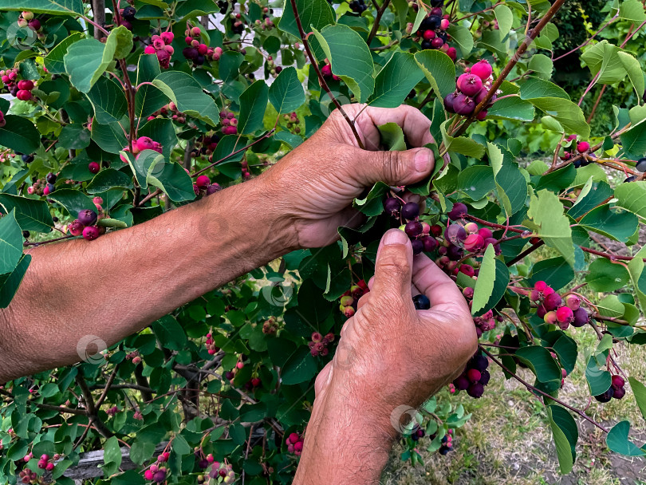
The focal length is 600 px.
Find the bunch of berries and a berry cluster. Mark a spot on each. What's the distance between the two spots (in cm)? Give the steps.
Bunch of berries: pixel (471, 90), depth ≈ 39.1 cm
Berry cluster: pixel (558, 307), depth ≈ 44.7 cm
Gap across the image ≈ 16.8 cm
Depth gap = 44.7 − 39.1 = 5.6 cm
Straight-line distance = √(gap across the image² + depth gap²) = √(16.8² + 5.6²) = 17.7 cm
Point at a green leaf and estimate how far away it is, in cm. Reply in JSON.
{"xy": [348, 58], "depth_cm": 39.7}
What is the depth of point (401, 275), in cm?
45.2
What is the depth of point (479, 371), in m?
0.52
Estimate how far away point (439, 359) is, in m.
0.46
